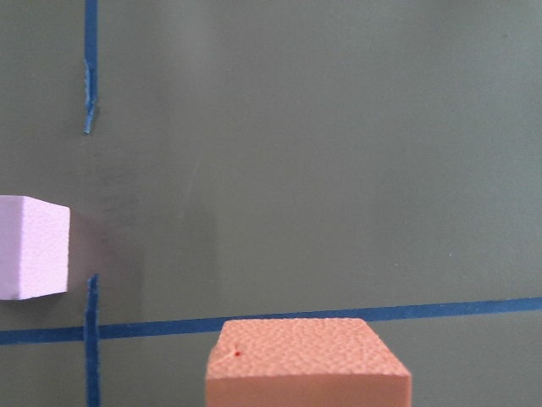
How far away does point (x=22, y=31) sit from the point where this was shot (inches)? roughly 12.0 in
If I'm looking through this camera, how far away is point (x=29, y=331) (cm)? roughly 27.5 cm
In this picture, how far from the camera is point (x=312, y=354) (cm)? roughly 11.4 cm
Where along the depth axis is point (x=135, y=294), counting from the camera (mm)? roughly 284 mm
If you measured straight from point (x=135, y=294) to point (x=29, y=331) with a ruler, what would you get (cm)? roughly 7.7 cm
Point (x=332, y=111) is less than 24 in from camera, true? yes
